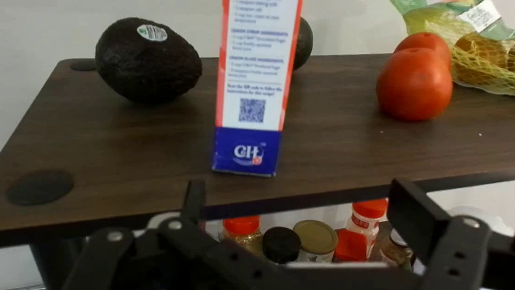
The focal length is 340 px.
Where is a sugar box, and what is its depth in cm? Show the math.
Pixel: (250, 98)
Edge pixels: (218, 80), (290, 84)
Apparent span = √((290 - 218)² + (84 - 80)²) = 72 px
Actual span ≈ 3.9 cm
Distance from the camera = focal length · actual span / apparent span = 340 · 3.9 / 72 = 18.4 cm
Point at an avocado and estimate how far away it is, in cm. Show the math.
Pixel: (146, 64)
Edge pixels: (123, 96), (163, 24)
Apparent span = √((163 - 123)² + (96 - 24)²) = 82 px
Actual span ≈ 6.6 cm
Distance from the camera = focal length · actual span / apparent span = 340 · 6.6 / 82 = 27.4 cm
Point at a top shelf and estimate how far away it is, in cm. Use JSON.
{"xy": [132, 151], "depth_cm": 22.2}
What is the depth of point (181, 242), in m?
0.106
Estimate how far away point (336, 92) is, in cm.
34.6
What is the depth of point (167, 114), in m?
0.275
